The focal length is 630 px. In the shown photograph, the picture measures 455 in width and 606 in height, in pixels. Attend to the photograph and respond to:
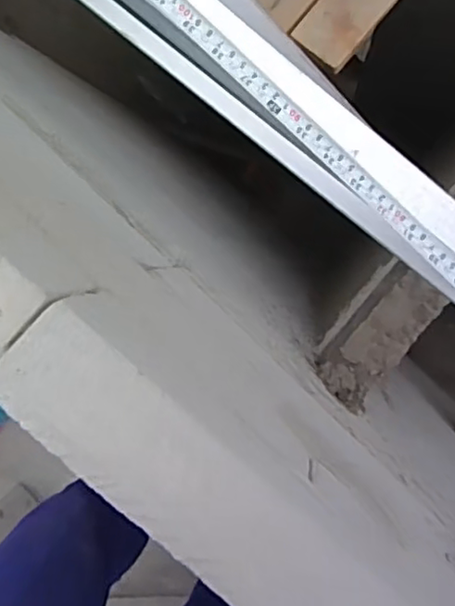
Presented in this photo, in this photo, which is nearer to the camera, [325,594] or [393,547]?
[325,594]

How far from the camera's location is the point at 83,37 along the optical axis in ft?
6.87

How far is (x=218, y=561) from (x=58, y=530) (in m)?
0.30

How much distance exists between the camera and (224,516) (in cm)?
55.3

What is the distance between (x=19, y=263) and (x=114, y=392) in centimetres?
13.3

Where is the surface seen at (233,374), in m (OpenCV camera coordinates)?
(0.006, 0.081, 0.748)

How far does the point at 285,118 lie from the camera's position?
0.41 m

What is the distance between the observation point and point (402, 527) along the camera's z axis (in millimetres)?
796

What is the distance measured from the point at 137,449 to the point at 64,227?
0.951ft

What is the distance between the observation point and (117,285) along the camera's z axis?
67.6cm

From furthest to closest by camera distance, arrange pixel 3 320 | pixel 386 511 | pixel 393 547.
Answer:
pixel 386 511, pixel 393 547, pixel 3 320

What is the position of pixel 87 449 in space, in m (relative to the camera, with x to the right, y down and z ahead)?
(-0.116, 0.119, 0.534)

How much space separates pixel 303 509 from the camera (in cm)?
56.1

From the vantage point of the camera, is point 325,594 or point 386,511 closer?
point 325,594

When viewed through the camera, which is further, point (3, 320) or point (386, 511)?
point (386, 511)

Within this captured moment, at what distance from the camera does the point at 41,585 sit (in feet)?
2.32

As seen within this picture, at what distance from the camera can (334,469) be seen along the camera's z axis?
2.520 ft

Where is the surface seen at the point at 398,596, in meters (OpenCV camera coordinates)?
(0.147, 0.250, 0.580)

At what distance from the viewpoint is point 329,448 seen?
826 mm

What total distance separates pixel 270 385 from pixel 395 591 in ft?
1.05

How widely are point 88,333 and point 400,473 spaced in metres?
0.69

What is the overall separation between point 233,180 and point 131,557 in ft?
6.51

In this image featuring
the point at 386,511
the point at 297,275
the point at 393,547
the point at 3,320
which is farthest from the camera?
the point at 297,275
